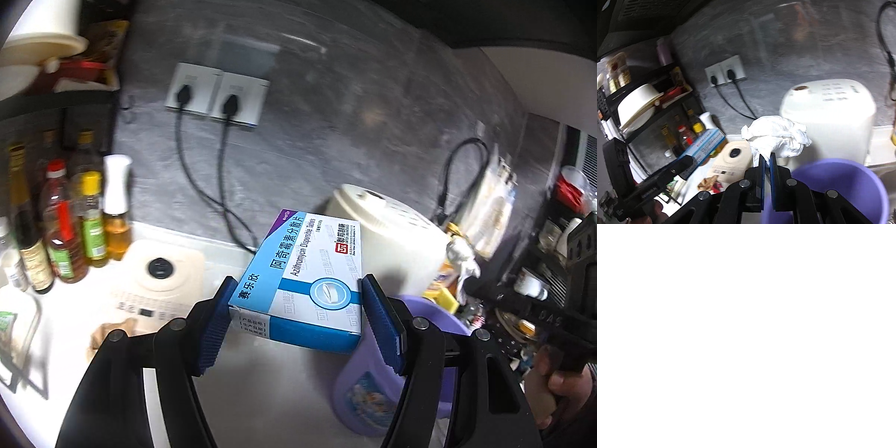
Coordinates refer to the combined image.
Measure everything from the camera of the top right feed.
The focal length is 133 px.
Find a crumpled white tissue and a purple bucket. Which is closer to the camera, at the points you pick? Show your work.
Crumpled white tissue: pixel (778, 134), depth ≈ 13.0 cm
Purple bucket: pixel (841, 182), depth ≈ 21.4 cm
Comparison: 13.0 < 21.4
Closer: crumpled white tissue
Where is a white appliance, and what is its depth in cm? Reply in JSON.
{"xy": [828, 117], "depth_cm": 19.5}
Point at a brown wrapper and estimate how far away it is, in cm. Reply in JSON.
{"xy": [709, 183], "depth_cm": 42.9}
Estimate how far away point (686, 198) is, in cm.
41.1
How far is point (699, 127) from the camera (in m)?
0.547
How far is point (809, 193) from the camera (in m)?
0.064
